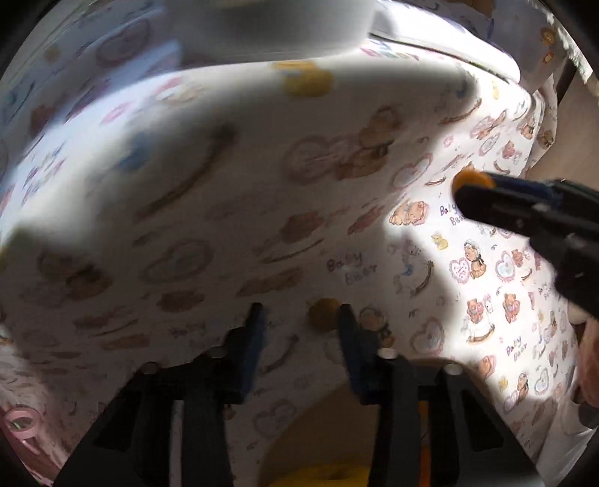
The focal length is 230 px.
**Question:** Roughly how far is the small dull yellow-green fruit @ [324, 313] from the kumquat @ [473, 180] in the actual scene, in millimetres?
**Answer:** Roughly 121 millimetres in a straight line.

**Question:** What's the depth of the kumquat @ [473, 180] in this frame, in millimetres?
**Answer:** It's about 89 millimetres away.

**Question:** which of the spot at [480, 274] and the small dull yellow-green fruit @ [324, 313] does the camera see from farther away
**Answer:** The more distant is the spot at [480, 274].

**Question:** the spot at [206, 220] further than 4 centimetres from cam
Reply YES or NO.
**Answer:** YES

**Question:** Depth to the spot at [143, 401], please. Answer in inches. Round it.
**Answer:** I'd say 2 inches.

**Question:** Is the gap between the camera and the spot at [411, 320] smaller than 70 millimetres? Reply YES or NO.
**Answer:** NO

